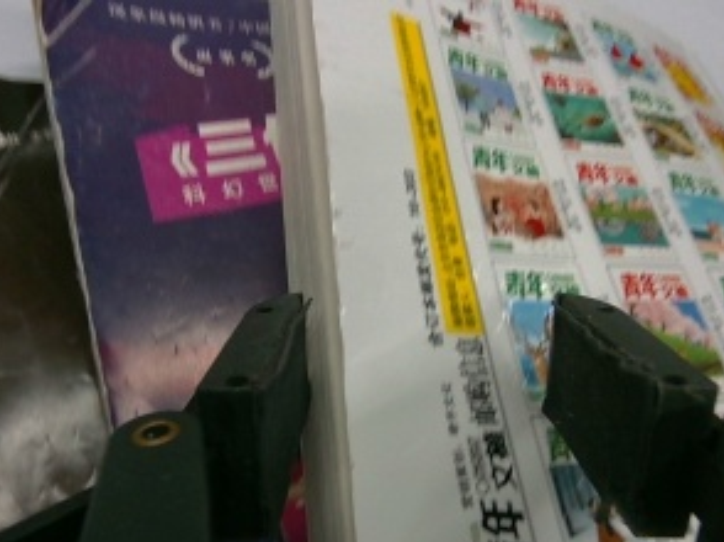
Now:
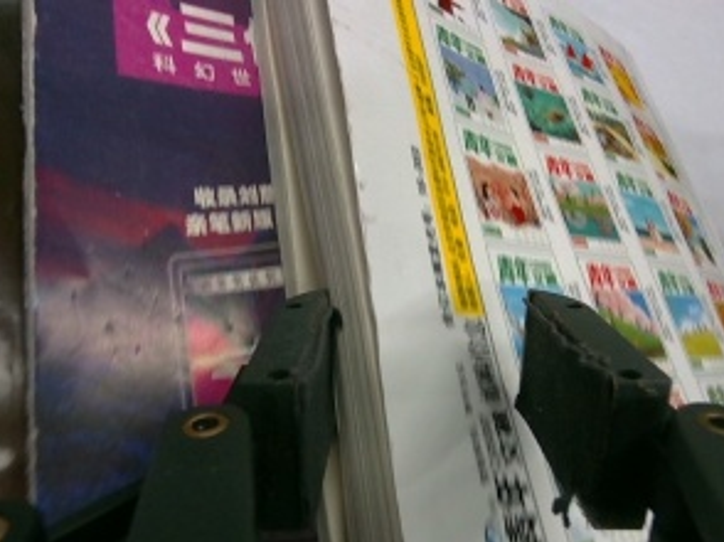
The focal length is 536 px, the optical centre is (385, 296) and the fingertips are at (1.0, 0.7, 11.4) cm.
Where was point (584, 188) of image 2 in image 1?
[625, 192]
